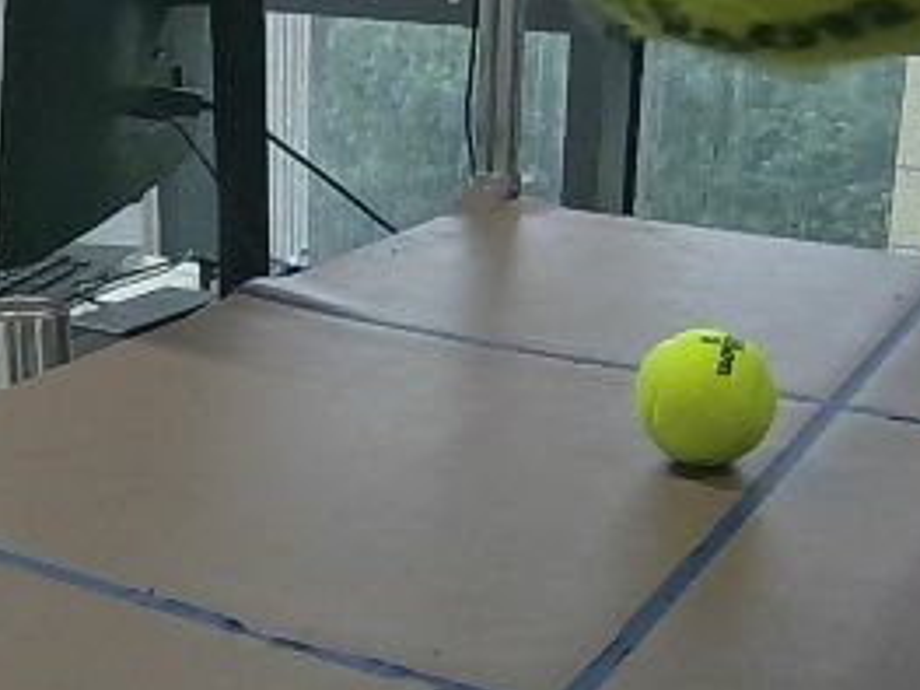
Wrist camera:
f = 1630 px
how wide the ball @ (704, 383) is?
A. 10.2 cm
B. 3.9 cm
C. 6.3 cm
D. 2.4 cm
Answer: C
